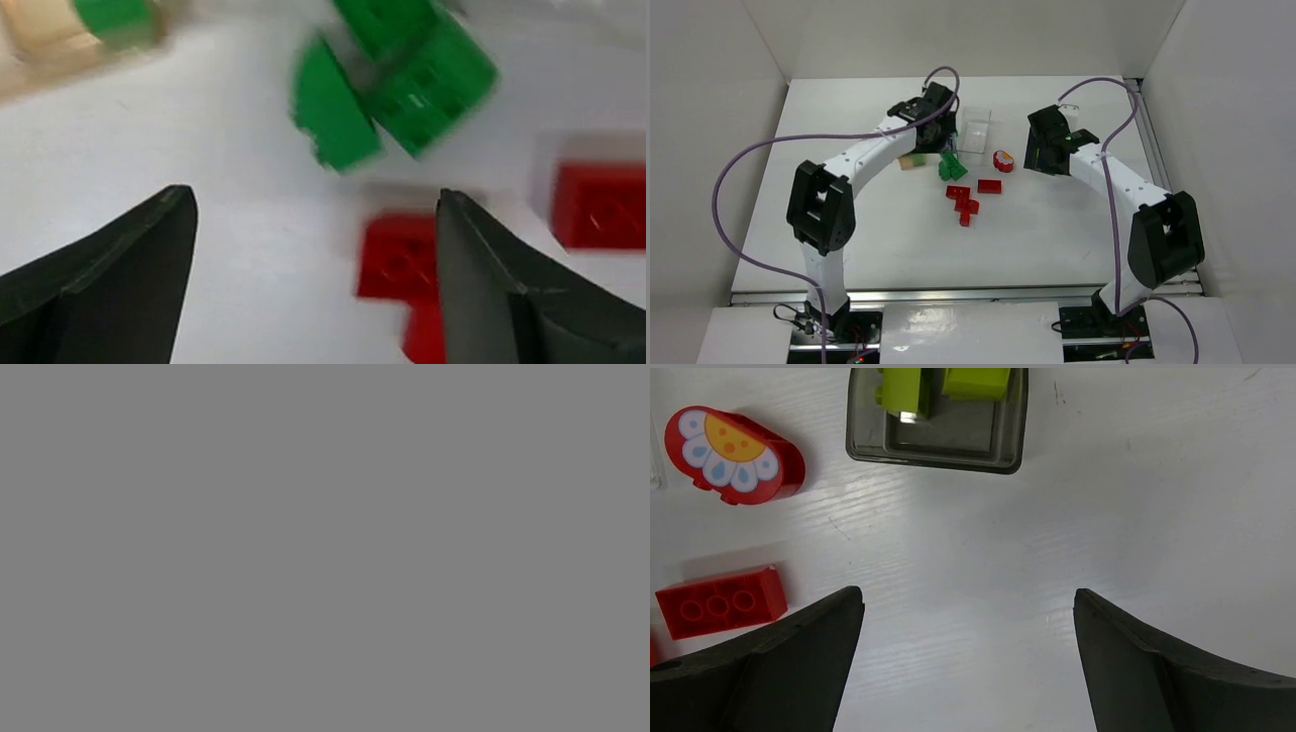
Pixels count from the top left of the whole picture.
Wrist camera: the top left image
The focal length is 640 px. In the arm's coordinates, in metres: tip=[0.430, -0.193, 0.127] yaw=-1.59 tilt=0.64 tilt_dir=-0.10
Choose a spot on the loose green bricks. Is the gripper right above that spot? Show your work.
Loose green bricks: at (382, 38)
Spot straight below the gripper: (300, 126)
Error right in the image ≈ 0.031 m
Error up in the image ≈ 0.029 m
Image right, in the arm's axes = (cos(yaw), sin(yaw)) = (cos(-1.59), sin(-1.59)) = (-0.019, -1.000)
Image up, in the arm's axes = (-sin(yaw), cos(yaw)) = (1.000, -0.019)
Move = error right * image right + error up * image up = 0.031 * (-0.019, -1.000) + 0.029 * (1.000, -0.019) = (0.028, -0.032) m
New position = tip + move = (0.430, -0.193) + (0.028, -0.032) = (0.458, -0.225) m
Length of the move = sqrt(0.028^2 + (-0.032)^2) = 0.043 m
Lined up (within 0.02 m)? 0.043 >= 0.02, so no
